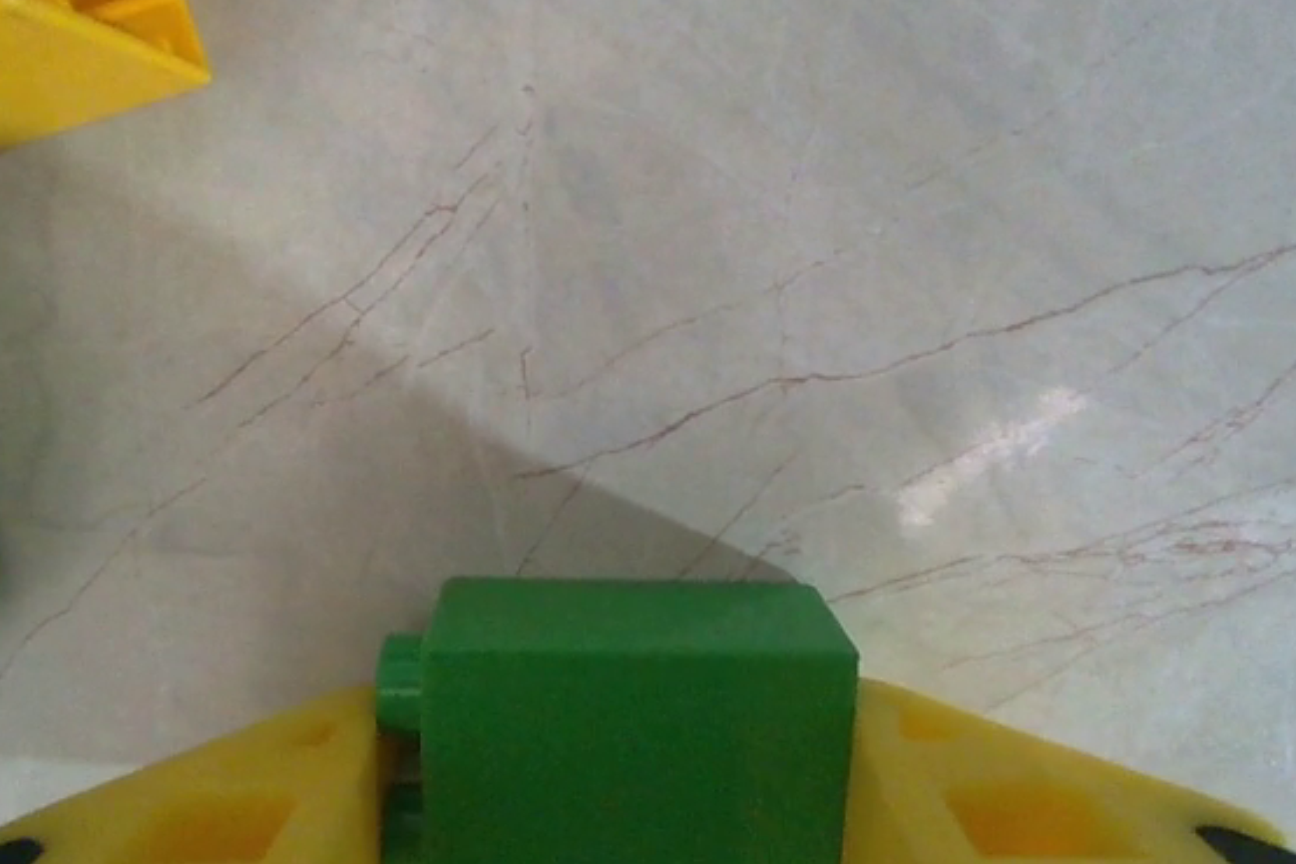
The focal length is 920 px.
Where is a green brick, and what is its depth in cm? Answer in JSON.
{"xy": [636, 743], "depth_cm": 7.7}
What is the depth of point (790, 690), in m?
0.078
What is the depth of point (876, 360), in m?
0.091
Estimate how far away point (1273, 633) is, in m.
0.098
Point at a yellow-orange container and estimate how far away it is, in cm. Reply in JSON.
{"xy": [29, 12], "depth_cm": 5.5}
